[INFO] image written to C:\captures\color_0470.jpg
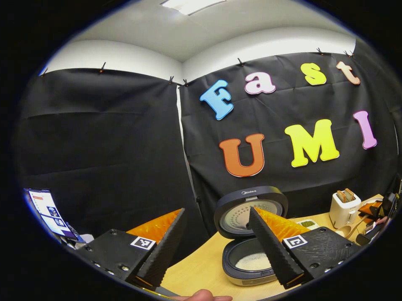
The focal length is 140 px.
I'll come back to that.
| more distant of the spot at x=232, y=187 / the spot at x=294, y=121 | spot at x=232, y=187 |
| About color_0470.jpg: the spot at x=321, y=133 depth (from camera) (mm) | 550 |
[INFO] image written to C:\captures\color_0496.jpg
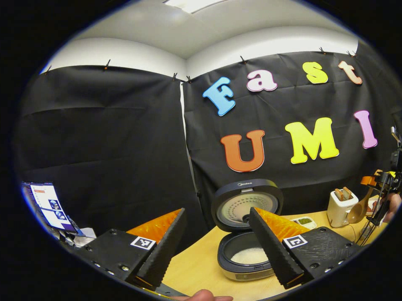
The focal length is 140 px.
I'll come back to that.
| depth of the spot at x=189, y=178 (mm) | 1042 |
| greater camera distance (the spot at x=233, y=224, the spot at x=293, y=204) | spot at x=293, y=204 |
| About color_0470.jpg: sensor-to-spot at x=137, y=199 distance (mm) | 702 |
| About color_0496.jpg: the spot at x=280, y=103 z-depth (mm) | 726 |
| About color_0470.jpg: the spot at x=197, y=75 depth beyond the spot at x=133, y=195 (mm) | 776 |
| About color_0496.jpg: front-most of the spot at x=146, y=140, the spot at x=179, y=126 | spot at x=146, y=140 |
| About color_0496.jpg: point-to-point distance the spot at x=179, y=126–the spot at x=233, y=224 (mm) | 912 |
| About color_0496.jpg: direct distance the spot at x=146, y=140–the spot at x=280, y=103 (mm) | 949 |
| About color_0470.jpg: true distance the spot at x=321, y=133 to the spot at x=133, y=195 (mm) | 1203 |
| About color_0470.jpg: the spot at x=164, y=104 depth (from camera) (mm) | 1017 |
